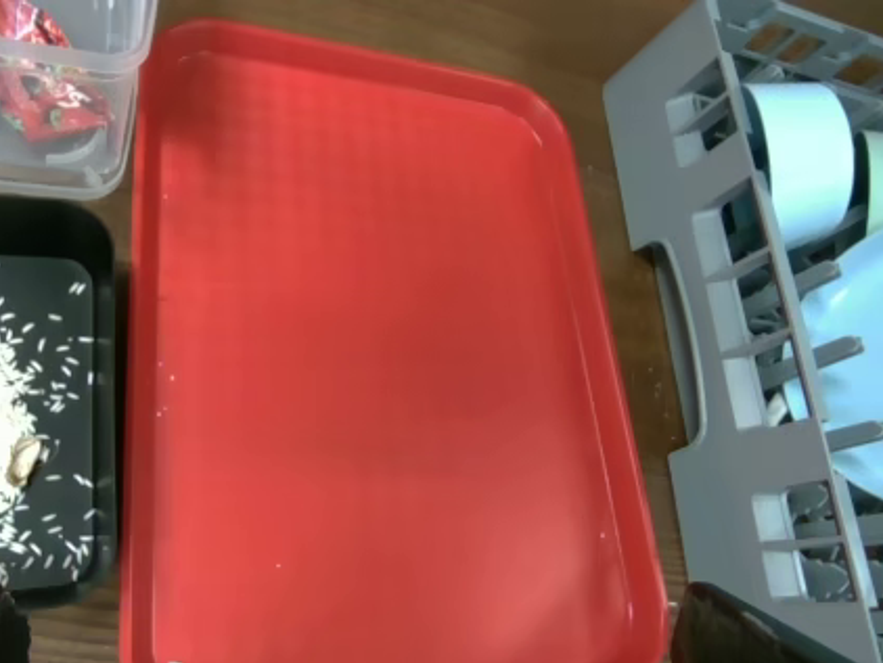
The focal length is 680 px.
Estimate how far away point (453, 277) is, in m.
0.43
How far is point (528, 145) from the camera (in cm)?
48.9
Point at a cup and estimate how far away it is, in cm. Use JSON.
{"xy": [798, 118], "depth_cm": 40.0}
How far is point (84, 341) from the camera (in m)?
0.34
